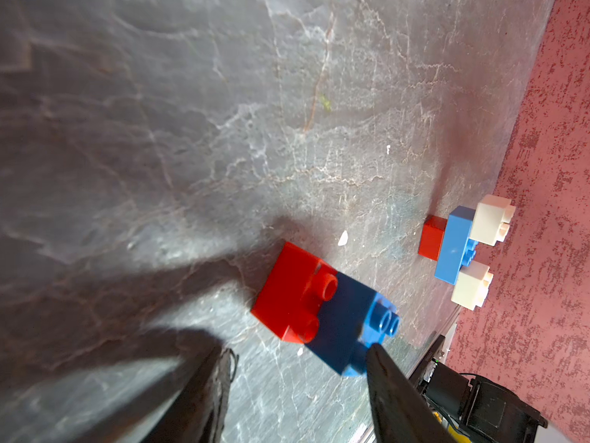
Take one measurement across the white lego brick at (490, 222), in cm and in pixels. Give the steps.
True size ≈ 3.9 cm
Opposite edges: (484, 242), (499, 197)
Size in pixels = √((499 − 484)² + (242 − 197)²) = 47 px
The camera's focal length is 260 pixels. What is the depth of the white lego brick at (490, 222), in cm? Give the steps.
Depth = focal length × true size ÷ size in pixels = 260 × 3.9 ÷ 47 = 21.6 cm
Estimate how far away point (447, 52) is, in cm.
19.0
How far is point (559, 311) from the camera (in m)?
0.585
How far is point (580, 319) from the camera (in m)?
0.564
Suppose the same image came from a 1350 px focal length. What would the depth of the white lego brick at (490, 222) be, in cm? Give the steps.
Depth = focal length × true size ÷ size in pixels = 1350 × 3.9 ÷ 47 = 112.0 cm
